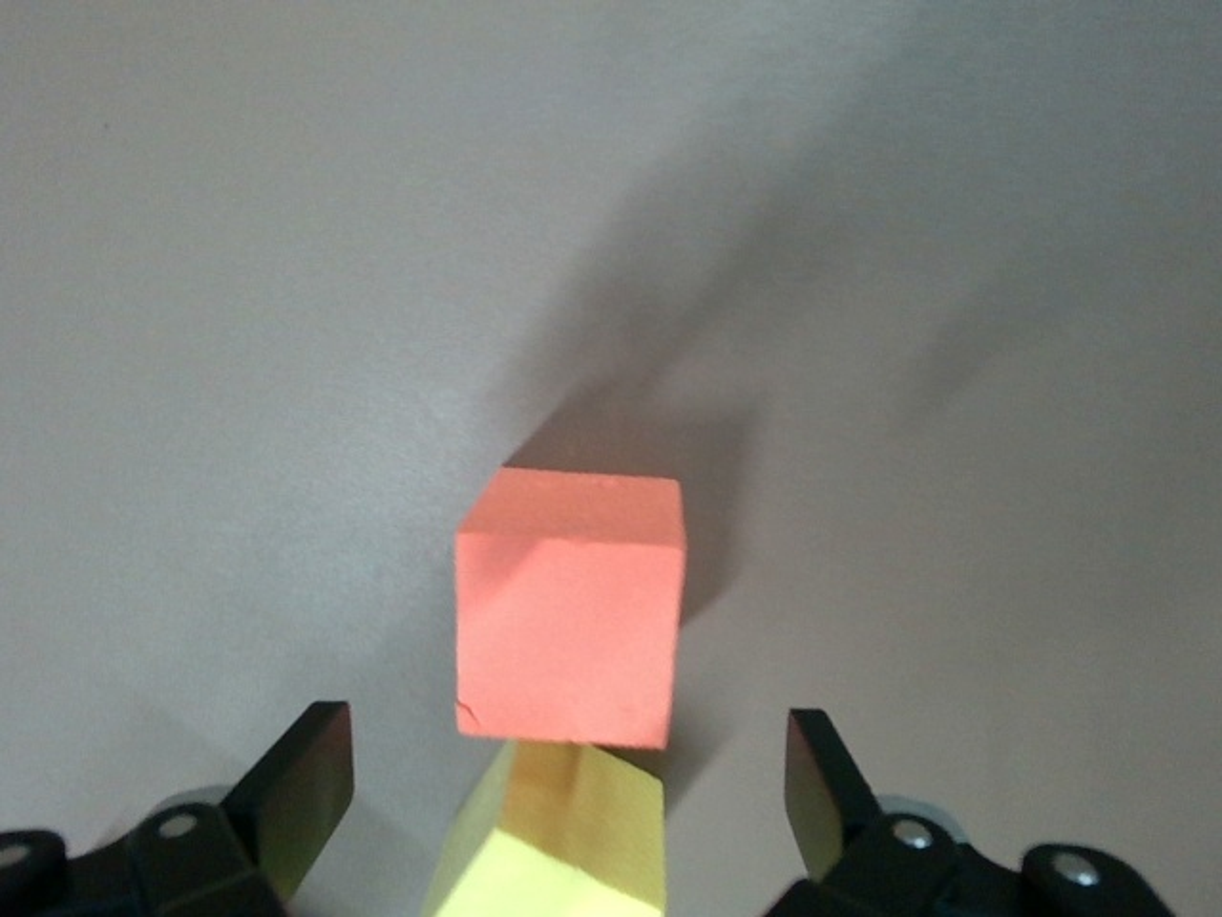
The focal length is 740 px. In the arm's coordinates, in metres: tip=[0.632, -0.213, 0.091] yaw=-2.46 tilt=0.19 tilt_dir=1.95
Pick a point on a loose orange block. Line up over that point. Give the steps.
Loose orange block: pixel (571, 608)
Spot straight below the gripper: (586, 662)
Gap right in the picture ≈ -0.002 m
Gap up in the picture ≈ 0.016 m
Picture right, in the arm's axes = (cos(yaw), sin(yaw)) = (cos(-2.46), sin(-2.46)) = (-0.777, -0.630)
Picture up, in the arm's axes = (-sin(yaw), cos(yaw)) = (0.630, -0.777)
Move = gap right * picture right + gap up * picture up = -0.002 * (-0.777, -0.630) + 0.016 * (0.630, -0.777) = (0.012, -0.011) m
New position = tip + move = (0.632, -0.213) + (0.012, -0.011) = (0.644, -0.224) m
Distance to move = sqrt(0.012^2 + (-0.011)^2) = 0.016 m
Lined up before moving (within 0.02 m)? 0.016 < 0.02, so yes
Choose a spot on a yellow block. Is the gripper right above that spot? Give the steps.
Yellow block: pixel (560, 841)
Spot straight below the gripper: (586, 662)
Gap right in the picture ≈ -0.011 m
Gap up in the picture ≈ -0.069 m
Picture right, in the arm's axes = (cos(yaw), sin(yaw)) = (cos(-2.46), sin(-2.46)) = (-0.777, -0.630)
Picture up, in the arm's axes = (-sin(yaw), cos(yaw)) = (0.630, -0.777)
Move = gap right * picture right + gap up * picture up = -0.011 * (-0.777, -0.630) + (-0.069) * (0.630, -0.777) = (-0.035, 0.061) m
New position = tip + move = (0.632, -0.213) + (-0.035, 0.061) = (0.597, -0.152) m
Distance to move = sqrt((-0.035)^2 + 0.061^2) = 0.070 m
Lined up (within 0.02 m)? 0.070 >= 0.02, so no
